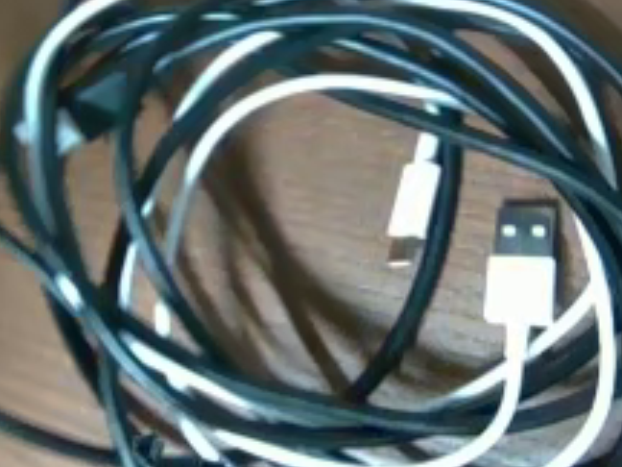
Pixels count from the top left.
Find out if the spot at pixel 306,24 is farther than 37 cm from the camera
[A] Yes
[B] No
[B] No

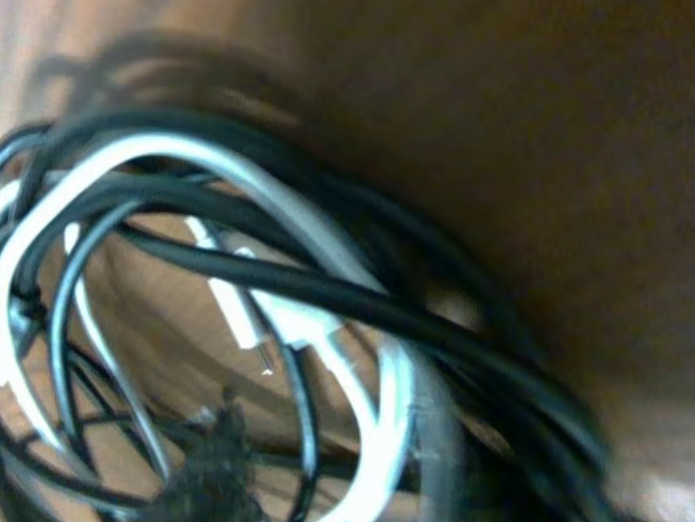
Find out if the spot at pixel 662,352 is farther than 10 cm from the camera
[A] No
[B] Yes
[A] No

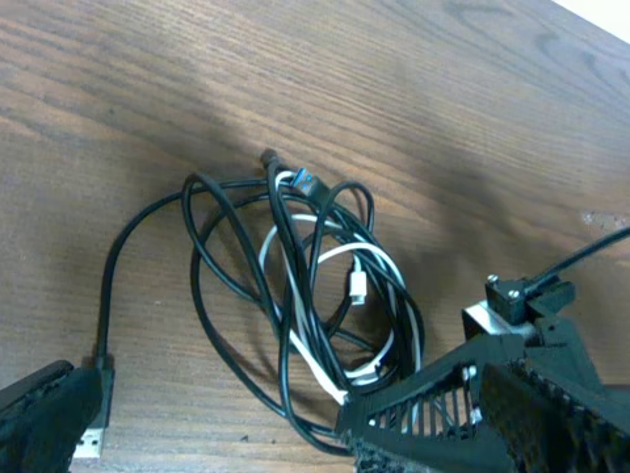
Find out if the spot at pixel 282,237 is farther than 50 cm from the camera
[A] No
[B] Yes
[A] No

